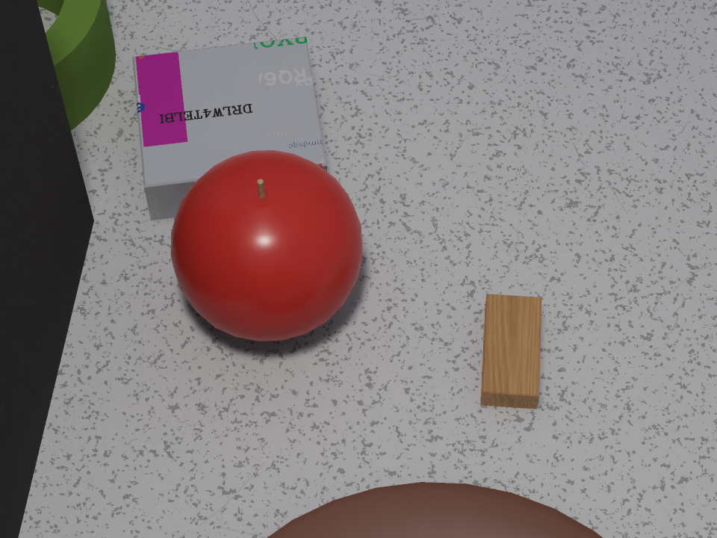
From point 207,259 to the block seen at 511,351 it is 134 millimetres.
Looking through the camera, the block seen at 511,351 is about 707 millimetres away.
Straight-line distance, point 701,314 to point 448,261: 112 millimetres.
Measured from the camera, the box seen at 221,112 is 756 millimetres away.
Looking through the camera, point 448,261 is about 746 millimetres away.
